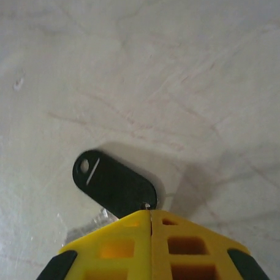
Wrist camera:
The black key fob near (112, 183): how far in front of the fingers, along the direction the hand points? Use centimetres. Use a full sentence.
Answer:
For the fingertips to be even with the black key fob near (112, 183), the arm must advance 2.6cm.
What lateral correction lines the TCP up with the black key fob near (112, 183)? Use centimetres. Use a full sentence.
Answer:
The TCP must translate sideways to align with the black key fob near (112, 183), by 1.8cm left.
